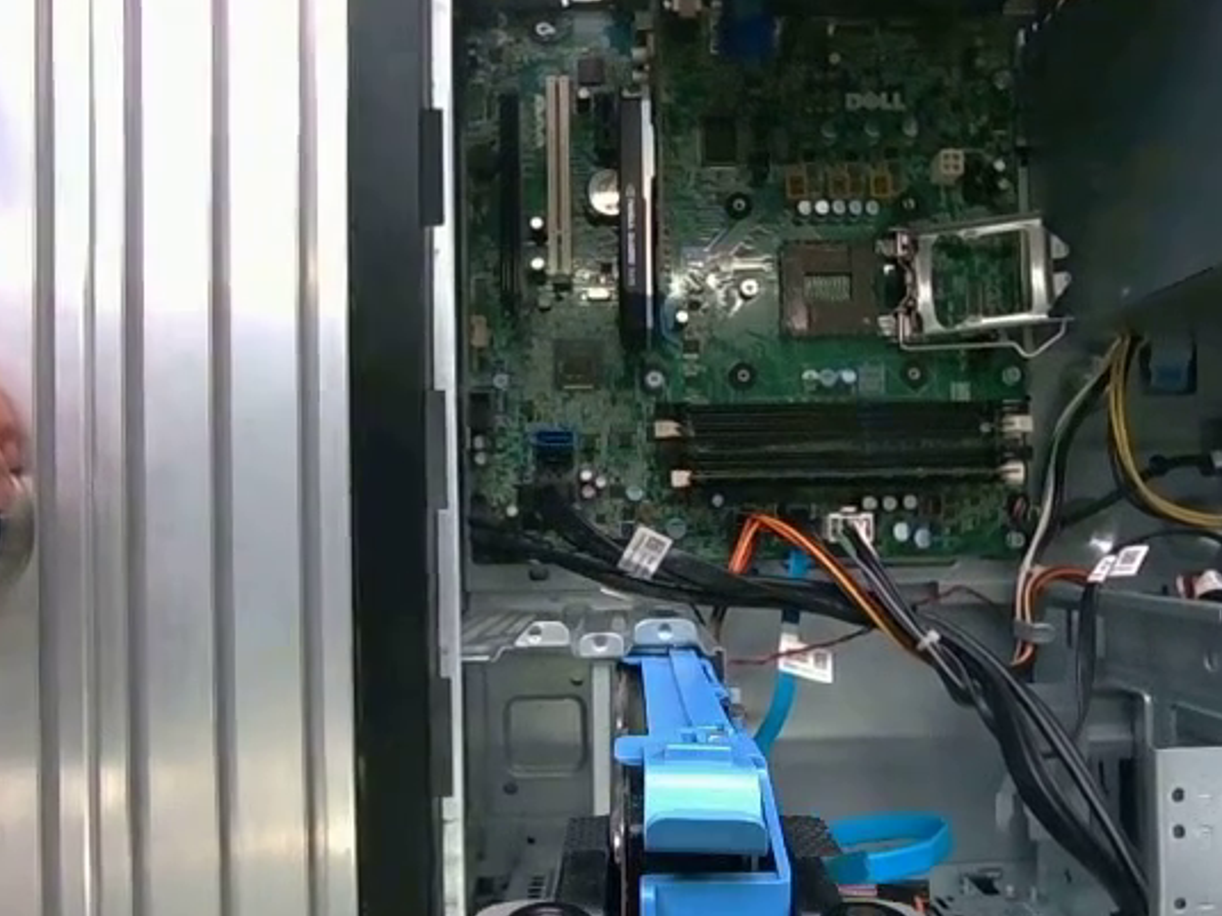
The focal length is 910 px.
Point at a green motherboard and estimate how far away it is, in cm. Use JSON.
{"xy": [853, 133], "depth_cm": 39.9}
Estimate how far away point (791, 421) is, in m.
0.387
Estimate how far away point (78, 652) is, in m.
0.407
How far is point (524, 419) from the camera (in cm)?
39.2
